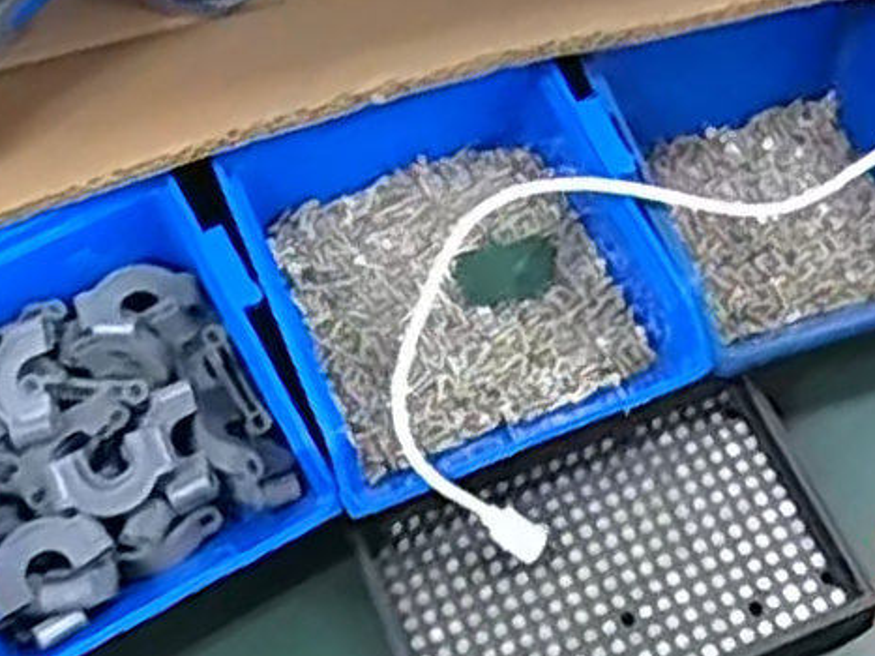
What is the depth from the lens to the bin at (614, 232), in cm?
43.3
